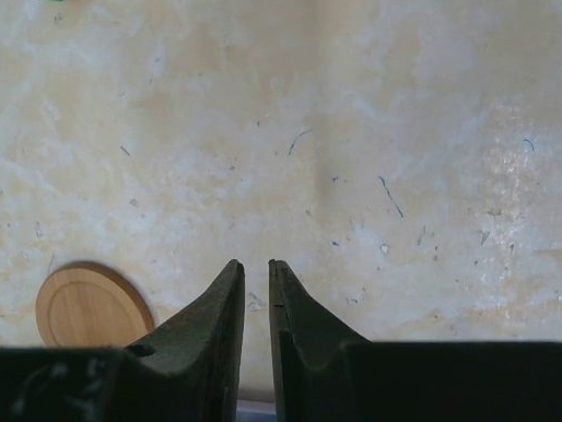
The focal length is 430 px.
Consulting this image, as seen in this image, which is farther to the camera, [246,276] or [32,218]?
[32,218]

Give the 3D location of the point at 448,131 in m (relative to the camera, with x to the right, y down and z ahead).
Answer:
(0.079, -0.037, 0.204)

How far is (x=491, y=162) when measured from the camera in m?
0.203

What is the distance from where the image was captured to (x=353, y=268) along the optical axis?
9.18 inches

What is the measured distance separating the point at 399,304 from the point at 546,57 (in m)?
0.136

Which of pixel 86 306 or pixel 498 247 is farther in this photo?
pixel 86 306

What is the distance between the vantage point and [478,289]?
22.0 cm

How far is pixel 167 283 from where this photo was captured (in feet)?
0.870

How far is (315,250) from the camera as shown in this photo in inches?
9.29

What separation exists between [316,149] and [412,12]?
77mm

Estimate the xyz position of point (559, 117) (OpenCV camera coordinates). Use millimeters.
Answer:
(123, -41, 192)

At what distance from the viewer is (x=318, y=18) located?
0.670 feet

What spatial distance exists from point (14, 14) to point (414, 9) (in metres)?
0.223

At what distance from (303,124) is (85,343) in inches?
8.26

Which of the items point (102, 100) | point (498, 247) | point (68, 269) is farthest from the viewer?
point (68, 269)

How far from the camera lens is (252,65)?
21.8 cm

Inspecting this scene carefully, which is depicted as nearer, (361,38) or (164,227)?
(361,38)

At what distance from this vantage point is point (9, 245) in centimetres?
28.9

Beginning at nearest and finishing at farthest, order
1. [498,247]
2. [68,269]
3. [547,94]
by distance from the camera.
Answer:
[547,94] → [498,247] → [68,269]

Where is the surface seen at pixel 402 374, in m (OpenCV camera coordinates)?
(0.009, 0.012, 0.032)

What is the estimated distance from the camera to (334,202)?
226 mm

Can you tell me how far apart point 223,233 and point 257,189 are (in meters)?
0.034

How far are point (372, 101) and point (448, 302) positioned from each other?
111 mm
